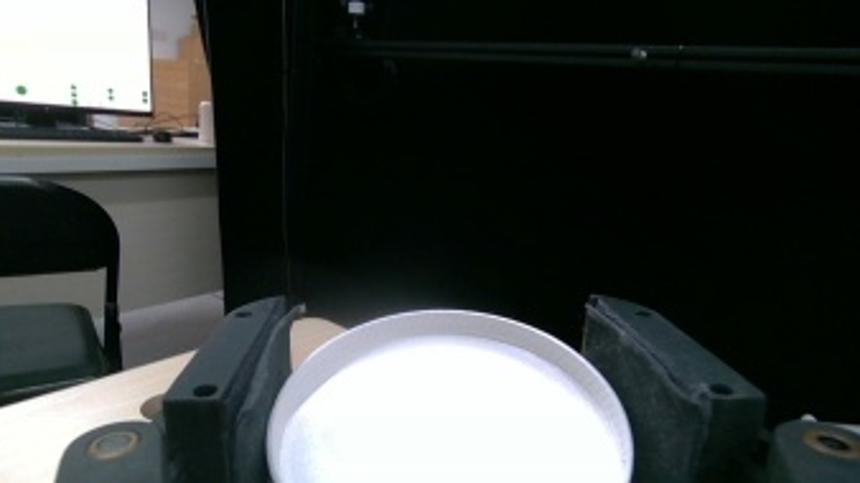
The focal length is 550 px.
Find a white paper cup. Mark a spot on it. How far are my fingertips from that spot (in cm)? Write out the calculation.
Where the fingertips would meet: pixel (431, 339), depth: about 11.4 cm
White paper cup: pixel (449, 435), depth: about 8.1 cm
Ahead = object depth - fingertip depth = 8.1 - 11.4 = -3.3 cm
Right of the fingertips: about 0.0 cm
Down from the fingertips: about 1.2 cm
Straight-line distance = sqrt(ahead^2 + right^2 + down^2) = sqrt((-3.3)^2 + 0.0^2 + 1.2^2) = 3.5 cm
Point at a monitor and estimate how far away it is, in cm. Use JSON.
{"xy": [36, 57], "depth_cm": 155.5}
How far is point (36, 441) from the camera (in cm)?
42.4
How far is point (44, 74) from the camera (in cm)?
157.8
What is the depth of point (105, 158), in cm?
148.2
